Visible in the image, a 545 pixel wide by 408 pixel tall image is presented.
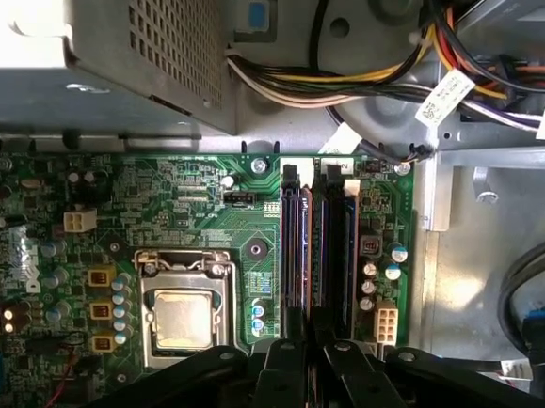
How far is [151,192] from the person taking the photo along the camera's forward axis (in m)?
0.193

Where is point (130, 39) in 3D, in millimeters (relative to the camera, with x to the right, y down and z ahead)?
(-24, -28, 64)

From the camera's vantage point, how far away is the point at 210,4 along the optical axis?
13.3 cm

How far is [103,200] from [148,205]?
23 mm

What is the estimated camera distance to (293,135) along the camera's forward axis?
19.5cm

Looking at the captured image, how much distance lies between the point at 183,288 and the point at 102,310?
0.148 feet

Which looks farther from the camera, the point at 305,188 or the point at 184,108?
the point at 305,188

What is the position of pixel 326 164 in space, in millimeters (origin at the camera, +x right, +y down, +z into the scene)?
(26, -19, 179)

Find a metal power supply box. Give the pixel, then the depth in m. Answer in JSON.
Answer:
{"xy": [118, 44], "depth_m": 0.059}

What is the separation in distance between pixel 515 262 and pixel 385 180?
0.304 feet

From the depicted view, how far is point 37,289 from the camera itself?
0.662ft

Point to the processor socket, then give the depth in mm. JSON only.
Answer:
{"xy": [184, 317], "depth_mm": 196}

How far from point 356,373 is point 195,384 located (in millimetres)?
41

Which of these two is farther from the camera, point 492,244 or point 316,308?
point 492,244

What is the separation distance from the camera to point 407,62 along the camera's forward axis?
17.2 centimetres

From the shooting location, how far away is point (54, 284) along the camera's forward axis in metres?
0.194

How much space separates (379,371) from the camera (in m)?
0.096

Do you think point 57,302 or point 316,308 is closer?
point 316,308

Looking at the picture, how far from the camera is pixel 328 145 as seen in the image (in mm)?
191
